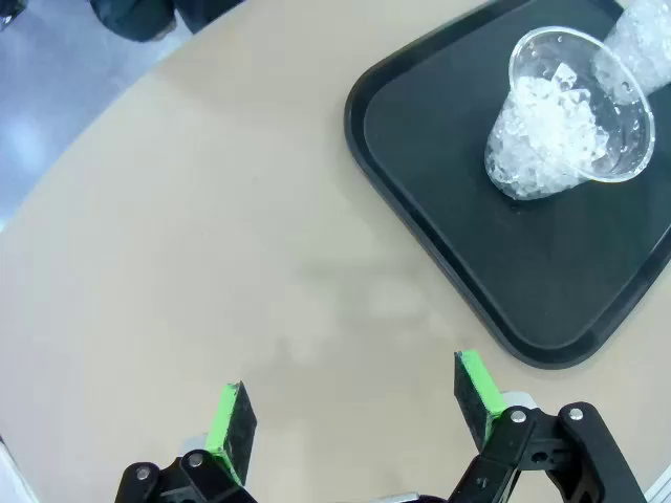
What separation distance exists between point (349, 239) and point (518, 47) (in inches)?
6.49

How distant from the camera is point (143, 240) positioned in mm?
278

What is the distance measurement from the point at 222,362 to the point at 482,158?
24.2 centimetres

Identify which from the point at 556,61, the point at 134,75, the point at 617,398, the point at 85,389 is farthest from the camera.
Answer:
the point at 134,75

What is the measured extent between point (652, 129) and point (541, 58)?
7.4 cm

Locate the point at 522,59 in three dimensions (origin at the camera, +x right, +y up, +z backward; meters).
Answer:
(0.097, 0.104, -0.163)

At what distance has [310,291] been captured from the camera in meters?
0.262

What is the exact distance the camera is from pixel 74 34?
1.430 meters

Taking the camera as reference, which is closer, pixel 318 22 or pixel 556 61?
pixel 556 61

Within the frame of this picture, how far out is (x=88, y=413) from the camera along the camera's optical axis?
0.876 feet

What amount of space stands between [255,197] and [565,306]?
244mm

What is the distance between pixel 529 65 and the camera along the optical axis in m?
0.171

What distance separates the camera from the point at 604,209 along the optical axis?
24.7 cm

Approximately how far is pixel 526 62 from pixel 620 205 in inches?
6.41

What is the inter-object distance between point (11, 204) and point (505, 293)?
2054 millimetres

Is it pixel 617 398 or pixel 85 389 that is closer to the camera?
pixel 617 398

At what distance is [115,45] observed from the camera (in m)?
1.376

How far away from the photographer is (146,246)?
27.7 cm

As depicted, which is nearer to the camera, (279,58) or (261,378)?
(261,378)

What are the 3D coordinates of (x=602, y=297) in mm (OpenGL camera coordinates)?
(204, -30, -241)

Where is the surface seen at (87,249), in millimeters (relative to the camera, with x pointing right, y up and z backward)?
(-217, 7, -283)

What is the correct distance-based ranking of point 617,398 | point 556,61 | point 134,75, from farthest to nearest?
point 134,75 > point 617,398 > point 556,61

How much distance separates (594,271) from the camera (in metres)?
0.244
